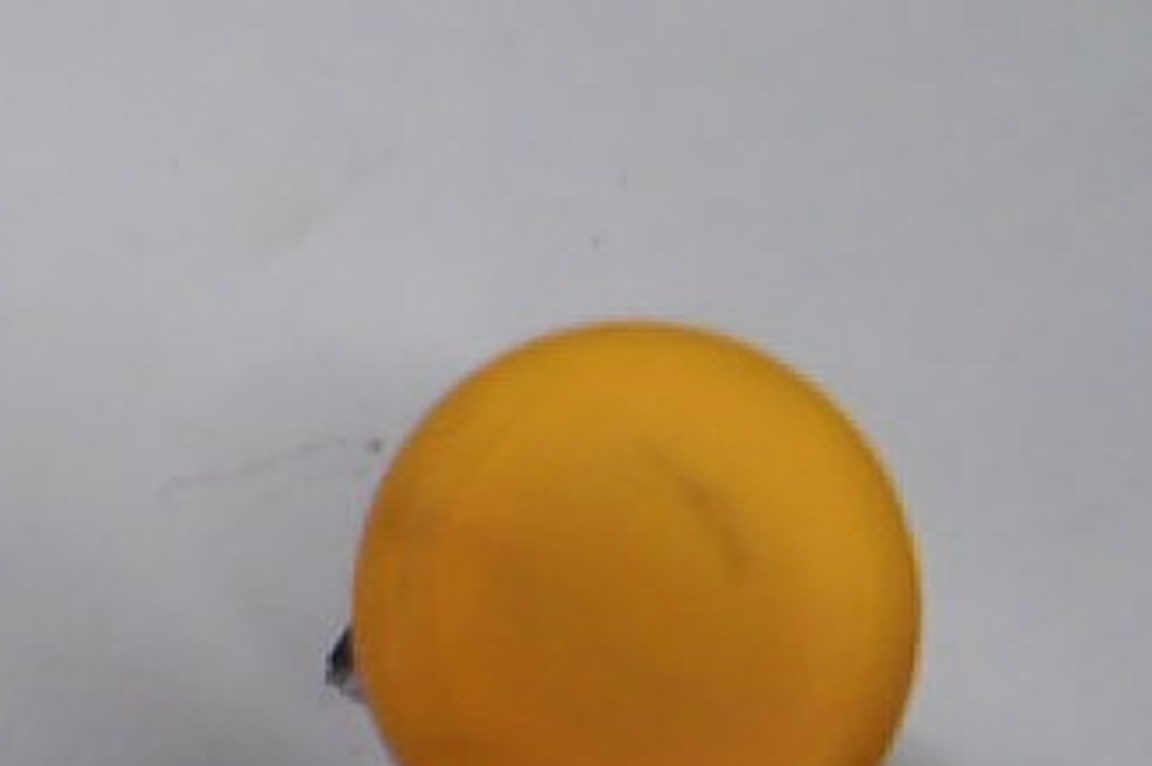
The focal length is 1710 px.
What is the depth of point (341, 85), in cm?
19.5
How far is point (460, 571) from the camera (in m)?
0.11
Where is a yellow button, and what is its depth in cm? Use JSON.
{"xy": [635, 617], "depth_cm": 11.3}
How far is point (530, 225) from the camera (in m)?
0.19
